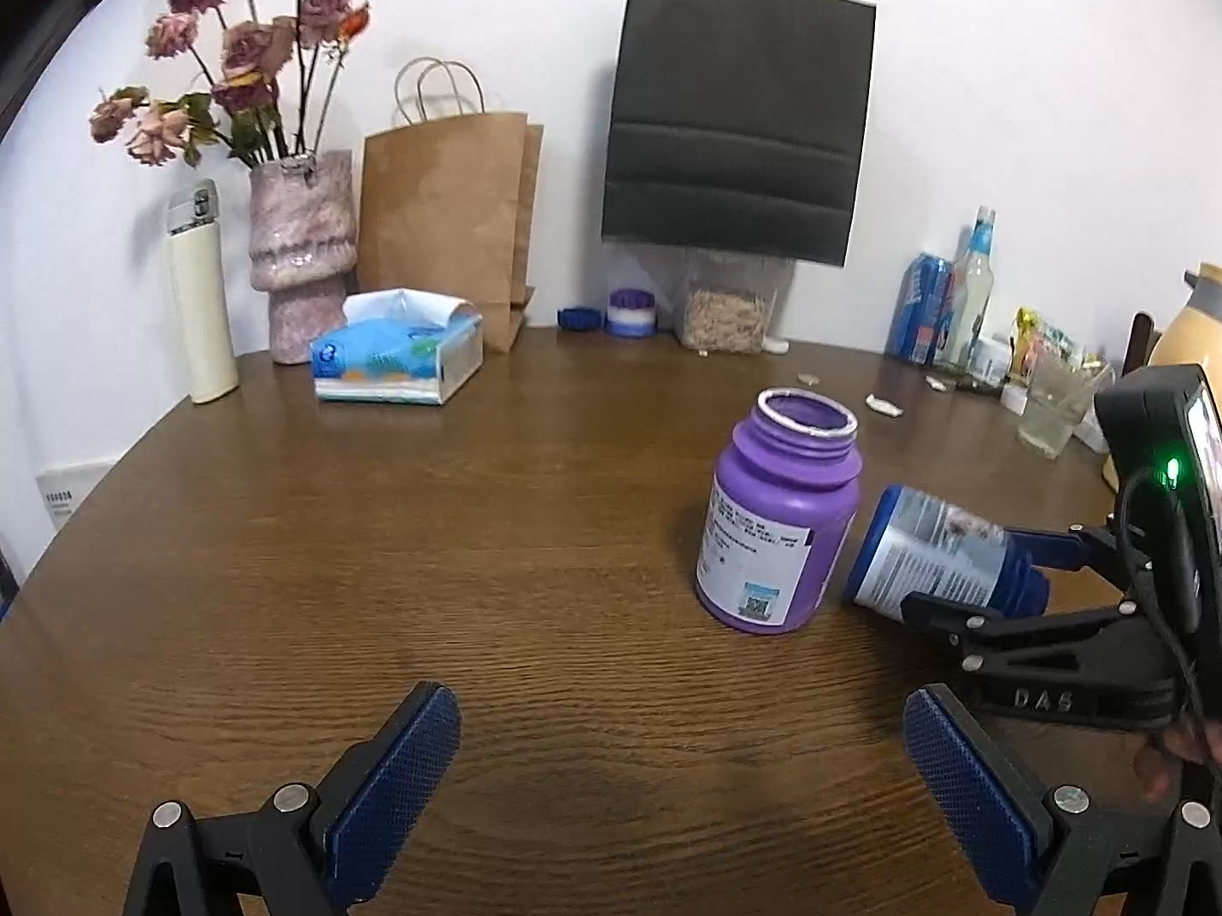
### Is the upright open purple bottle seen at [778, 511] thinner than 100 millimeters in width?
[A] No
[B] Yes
B

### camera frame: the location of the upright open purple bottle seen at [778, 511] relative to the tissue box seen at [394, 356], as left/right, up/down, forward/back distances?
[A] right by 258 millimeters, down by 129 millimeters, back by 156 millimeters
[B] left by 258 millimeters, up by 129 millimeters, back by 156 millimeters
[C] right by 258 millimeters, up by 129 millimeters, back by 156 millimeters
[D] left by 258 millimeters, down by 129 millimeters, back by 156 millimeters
A

